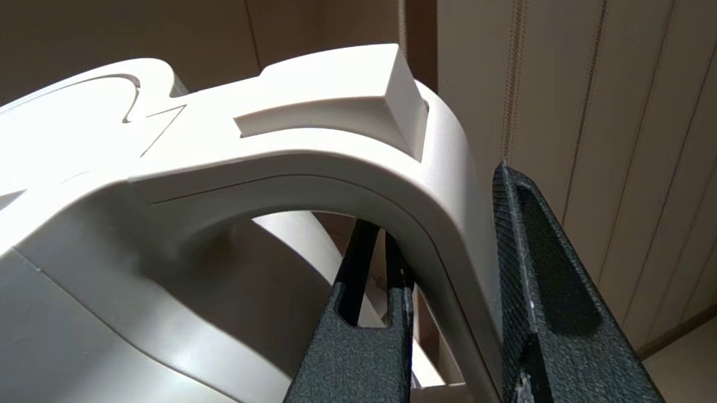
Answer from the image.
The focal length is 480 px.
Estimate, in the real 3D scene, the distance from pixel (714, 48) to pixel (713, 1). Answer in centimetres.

7.6 cm

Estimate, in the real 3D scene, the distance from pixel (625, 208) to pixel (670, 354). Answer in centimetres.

64.6 cm

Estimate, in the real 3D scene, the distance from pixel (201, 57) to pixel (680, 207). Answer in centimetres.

81.0 cm

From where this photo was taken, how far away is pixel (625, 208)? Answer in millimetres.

725 mm

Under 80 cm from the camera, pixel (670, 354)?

no

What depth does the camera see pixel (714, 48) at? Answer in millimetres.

585 mm

